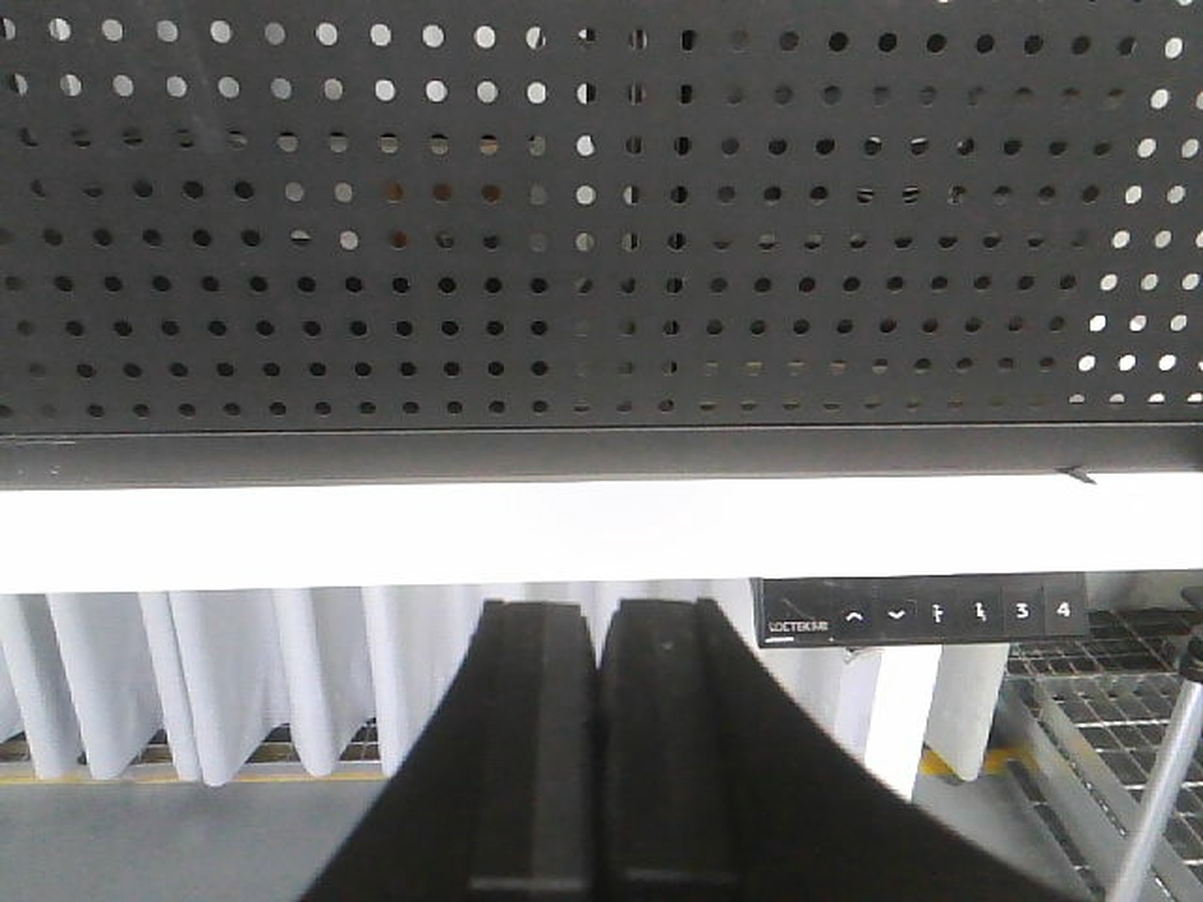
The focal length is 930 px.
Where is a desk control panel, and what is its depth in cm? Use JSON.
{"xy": [920, 611], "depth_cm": 36.4}
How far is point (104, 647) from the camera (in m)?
1.214
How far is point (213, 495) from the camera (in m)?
0.359
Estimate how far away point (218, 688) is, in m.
1.239
